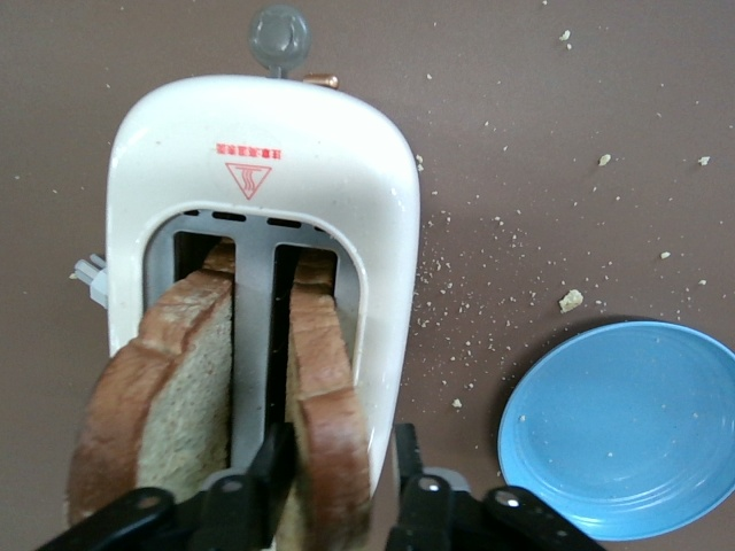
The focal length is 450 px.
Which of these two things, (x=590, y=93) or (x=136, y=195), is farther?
(x=590, y=93)

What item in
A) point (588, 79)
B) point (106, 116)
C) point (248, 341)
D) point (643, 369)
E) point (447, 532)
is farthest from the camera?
point (643, 369)

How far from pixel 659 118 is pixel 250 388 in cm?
31.6

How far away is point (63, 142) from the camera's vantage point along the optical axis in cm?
32.6

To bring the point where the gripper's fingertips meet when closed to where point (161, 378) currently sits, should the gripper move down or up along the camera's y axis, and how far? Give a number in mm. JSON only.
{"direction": "up", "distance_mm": 33}

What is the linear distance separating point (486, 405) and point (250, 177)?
28.7 centimetres

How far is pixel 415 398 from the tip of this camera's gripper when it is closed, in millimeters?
216

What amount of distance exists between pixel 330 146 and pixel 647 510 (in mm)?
410

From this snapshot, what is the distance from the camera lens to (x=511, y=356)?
1.172ft

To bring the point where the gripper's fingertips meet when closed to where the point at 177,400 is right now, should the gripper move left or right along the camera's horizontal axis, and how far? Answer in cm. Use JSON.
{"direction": "left", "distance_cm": 5.2}

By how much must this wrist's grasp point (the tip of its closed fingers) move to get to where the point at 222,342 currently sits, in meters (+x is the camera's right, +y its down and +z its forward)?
(-0.050, -0.037, 0.017)

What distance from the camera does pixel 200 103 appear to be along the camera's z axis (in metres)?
0.16

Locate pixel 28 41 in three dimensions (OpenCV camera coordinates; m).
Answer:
(-0.238, -0.166, 0.307)

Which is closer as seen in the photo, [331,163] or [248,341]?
[331,163]

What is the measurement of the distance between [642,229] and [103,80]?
0.40 metres

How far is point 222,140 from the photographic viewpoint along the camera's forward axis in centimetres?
16.1

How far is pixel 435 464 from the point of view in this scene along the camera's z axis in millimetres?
389

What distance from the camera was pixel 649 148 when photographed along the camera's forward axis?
1.012ft

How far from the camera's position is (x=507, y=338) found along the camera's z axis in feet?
1.16

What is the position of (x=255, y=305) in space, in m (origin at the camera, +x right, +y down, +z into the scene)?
(-0.048, 0.011, 0.186)

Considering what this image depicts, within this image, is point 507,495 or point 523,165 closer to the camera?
point 507,495

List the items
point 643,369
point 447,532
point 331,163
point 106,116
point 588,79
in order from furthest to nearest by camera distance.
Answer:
1. point 643,369
2. point 106,116
3. point 588,79
4. point 331,163
5. point 447,532

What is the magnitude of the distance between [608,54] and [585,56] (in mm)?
15

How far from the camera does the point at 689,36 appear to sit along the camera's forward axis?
28.8cm

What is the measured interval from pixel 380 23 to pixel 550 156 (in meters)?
0.15

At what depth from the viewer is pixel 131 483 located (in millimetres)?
123

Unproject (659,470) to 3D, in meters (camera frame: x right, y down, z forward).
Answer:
(0.243, 0.160, 0.371)
